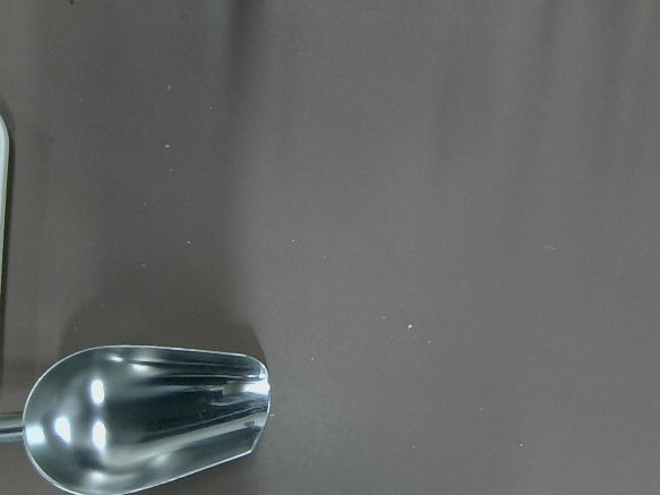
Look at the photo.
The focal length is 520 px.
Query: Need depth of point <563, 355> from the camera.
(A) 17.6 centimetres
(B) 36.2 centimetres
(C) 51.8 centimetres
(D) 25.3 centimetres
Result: (B)
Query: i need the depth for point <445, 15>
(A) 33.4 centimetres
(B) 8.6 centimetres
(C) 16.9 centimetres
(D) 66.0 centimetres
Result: (A)
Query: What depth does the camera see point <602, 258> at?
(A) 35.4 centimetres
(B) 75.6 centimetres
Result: (A)
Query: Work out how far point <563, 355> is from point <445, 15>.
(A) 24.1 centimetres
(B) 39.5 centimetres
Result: (A)
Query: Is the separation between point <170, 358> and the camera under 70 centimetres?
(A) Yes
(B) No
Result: (A)
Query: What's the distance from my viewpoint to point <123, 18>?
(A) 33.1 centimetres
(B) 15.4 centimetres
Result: (A)
